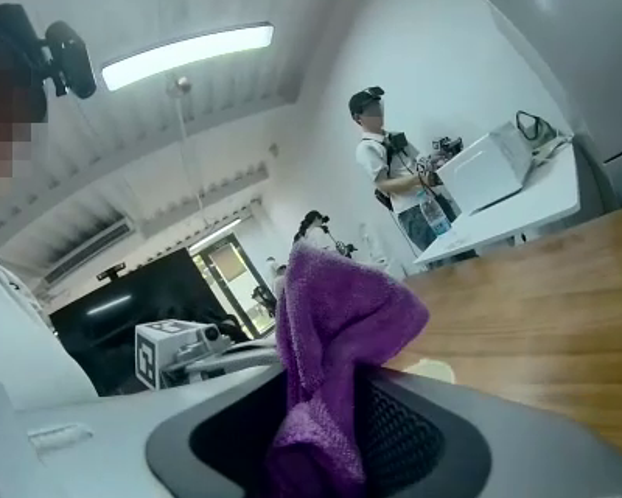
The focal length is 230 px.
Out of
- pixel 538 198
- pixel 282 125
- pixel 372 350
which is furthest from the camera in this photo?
pixel 282 125

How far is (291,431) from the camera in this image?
0.08m

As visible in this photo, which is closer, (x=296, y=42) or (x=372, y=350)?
(x=372, y=350)

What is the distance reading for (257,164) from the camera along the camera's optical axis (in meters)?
4.22

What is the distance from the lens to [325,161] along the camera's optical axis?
3003mm

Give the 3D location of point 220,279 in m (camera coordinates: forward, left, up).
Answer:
(4.503, 1.805, -0.594)

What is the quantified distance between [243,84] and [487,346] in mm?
3044

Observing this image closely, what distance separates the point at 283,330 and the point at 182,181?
388.1 centimetres

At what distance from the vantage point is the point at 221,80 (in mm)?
2101

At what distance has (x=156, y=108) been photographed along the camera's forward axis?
75.00 inches

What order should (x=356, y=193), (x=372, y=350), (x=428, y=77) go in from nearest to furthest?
(x=372, y=350)
(x=428, y=77)
(x=356, y=193)

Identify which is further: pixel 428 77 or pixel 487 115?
pixel 428 77

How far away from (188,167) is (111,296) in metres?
2.14

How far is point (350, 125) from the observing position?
94.31 inches

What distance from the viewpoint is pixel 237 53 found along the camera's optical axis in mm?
1880

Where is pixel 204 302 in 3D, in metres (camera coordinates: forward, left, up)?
(1.897, 0.911, -0.453)

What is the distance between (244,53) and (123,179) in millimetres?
1996

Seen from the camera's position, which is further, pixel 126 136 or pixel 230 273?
pixel 230 273

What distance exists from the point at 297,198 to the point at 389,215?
1.89 metres

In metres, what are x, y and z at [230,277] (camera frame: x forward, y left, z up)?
(4.543, 1.592, -0.565)

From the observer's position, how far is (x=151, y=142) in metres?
2.16

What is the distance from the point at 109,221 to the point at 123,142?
1558mm

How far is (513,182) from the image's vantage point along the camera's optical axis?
0.74 m
